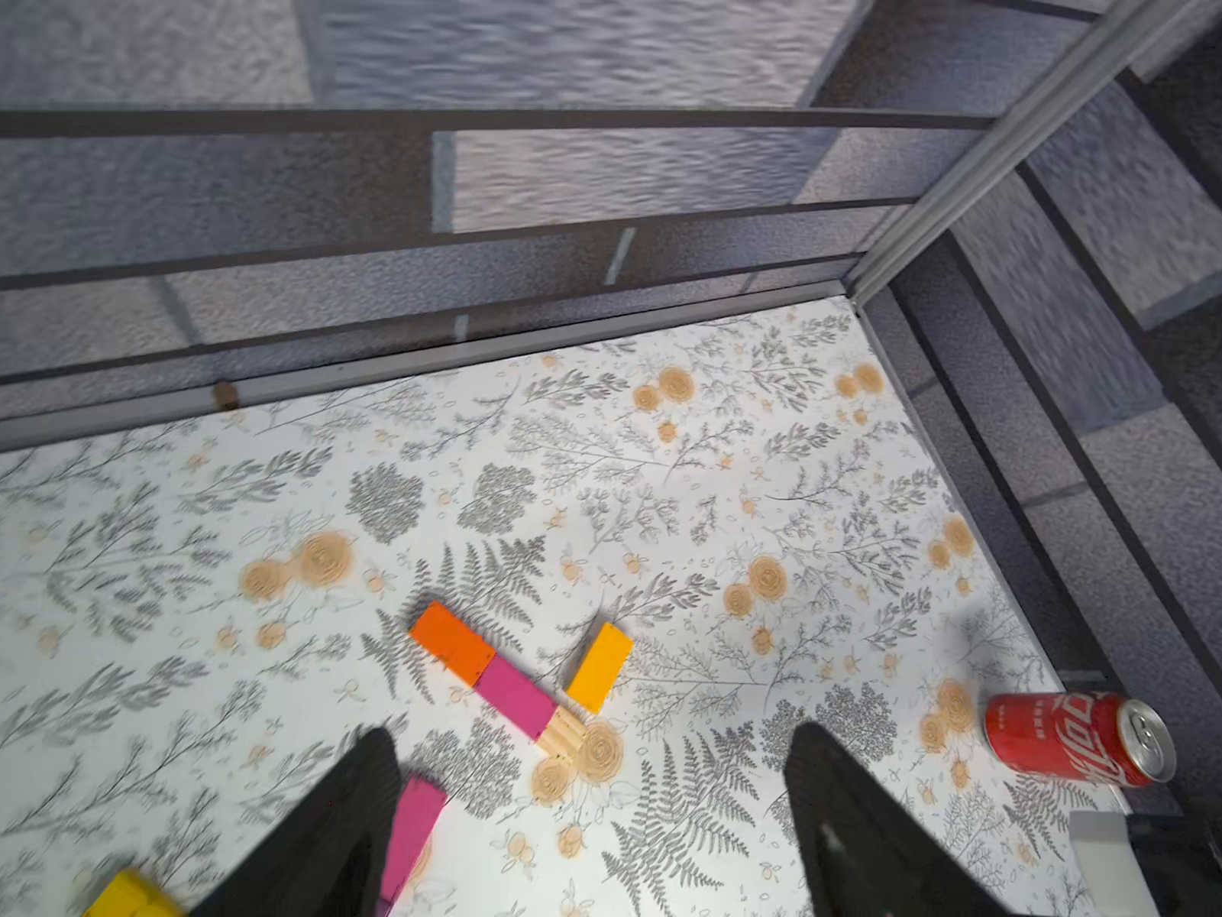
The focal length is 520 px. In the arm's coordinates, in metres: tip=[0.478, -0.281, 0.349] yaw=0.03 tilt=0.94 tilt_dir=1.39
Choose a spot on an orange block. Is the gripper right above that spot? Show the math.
Orange block: pixel (439, 632)
Where the gripper would land: (463, 725)
Error right in the image ≈ -0.024 m
Error up in the image ≈ 0.058 m
Image right, in the arm's axes = (cos(yaw), sin(yaw)) = (cos(0.03), sin(0.03)) = (1.000, 0.030)
Image up, in the arm's axes = (-sin(yaw), cos(yaw)) = (-0.030, 1.000)
Move = error right · image right + error up · image up = -0.024 · (1.000, 0.030) + 0.058 · (-0.030, 1.000) = (-0.026, 0.057) m
New position = tip + move = (0.478, -0.281) + (-0.026, 0.057) = (0.452, -0.224) m
Length of the move = √((-0.026)² + 0.057²) = 0.063 m
Lined up (within 0.02 m)? 0.063 ≥ 0.02, so no
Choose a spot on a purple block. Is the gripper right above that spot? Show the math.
Purple block: pixel (505, 685)
Where the gripper would land: (463, 725)
Error right in the image ≈ 0.028 m
Error up in the image ≈ 0.024 m
Image right, in the arm's axes = (cos(yaw), sin(yaw)) = (cos(0.03), sin(0.03)) = (1.000, 0.030)
Image up, in the arm's axes = (-sin(yaw), cos(yaw)) = (-0.030, 1.000)
Move = error right · image right + error up · image up = 0.028 · (1.000, 0.030) + 0.024 · (-0.030, 1.000) = (0.027, 0.025) m
New position = tip + move = (0.478, -0.281) + (0.027, 0.025) = (0.505, -0.256) m
Length of the move = √(0.027² + 0.025²) = 0.037 m
Lined up (within 0.02 m)? 0.037 ≥ 0.02, so no
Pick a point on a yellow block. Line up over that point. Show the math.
Yellow block: pixel (607, 654)
Where the gripper would land: (463, 725)
Error right in the image ≈ 0.107 m
Error up in the image ≈ 0.048 m
Image right, in the arm's axes = (cos(yaw), sin(yaw)) = (cos(0.03), sin(0.03)) = (1.000, 0.030)
Image up, in the arm's axes = (-sin(yaw), cos(yaw)) = (-0.030, 1.000)
Move = error right · image right + error up · image up = 0.107 · (1.000, 0.030) + 0.048 · (-0.030, 1.000) = (0.106, 0.051) m
New position = tip + move = (0.478, -0.281) + (0.106, 0.051) = (0.584, -0.230) m
Length of the move = √(0.106² + 0.051²) = 0.118 m
Lined up to begin with (within 0.02 m)? 0.118 ≥ 0.02, so no
